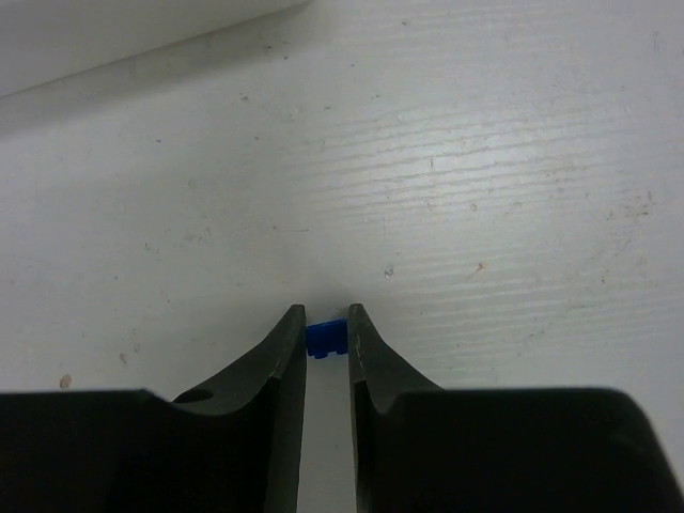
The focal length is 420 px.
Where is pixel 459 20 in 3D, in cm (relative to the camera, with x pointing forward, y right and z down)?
(15.1, 4.1, -8.6)

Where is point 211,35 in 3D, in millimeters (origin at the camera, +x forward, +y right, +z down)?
(155, -49, -83)

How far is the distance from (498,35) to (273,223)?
10.6 centimetres

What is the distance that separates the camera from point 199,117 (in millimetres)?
155

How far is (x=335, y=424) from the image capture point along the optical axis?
15.4 cm

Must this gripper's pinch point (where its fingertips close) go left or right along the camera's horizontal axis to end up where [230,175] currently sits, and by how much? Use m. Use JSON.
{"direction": "left", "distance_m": 0.037}

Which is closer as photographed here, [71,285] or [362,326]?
[362,326]

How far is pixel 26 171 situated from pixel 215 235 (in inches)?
3.04

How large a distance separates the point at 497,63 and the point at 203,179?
115mm

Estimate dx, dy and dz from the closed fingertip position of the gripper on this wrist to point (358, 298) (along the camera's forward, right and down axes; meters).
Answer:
(0.004, 0.010, -0.005)

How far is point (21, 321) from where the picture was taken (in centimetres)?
15.9

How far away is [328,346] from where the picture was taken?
15.0 centimetres

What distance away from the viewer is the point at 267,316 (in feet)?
0.508

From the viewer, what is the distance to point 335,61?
15.3 cm

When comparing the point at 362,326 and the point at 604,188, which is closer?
the point at 362,326

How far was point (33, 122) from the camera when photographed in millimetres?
158

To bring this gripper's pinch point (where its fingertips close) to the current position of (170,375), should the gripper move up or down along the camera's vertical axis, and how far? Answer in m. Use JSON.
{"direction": "down", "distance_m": 0.024}

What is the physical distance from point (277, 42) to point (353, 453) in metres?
0.153

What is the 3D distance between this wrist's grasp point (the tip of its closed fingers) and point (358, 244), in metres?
0.027

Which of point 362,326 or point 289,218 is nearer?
point 362,326

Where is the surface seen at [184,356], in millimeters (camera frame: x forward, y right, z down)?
(156, -59, 36)

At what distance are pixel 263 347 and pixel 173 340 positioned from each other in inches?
2.76

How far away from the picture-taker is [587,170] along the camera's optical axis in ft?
0.492

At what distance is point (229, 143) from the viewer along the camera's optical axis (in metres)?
0.155

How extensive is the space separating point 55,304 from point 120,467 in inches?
6.19
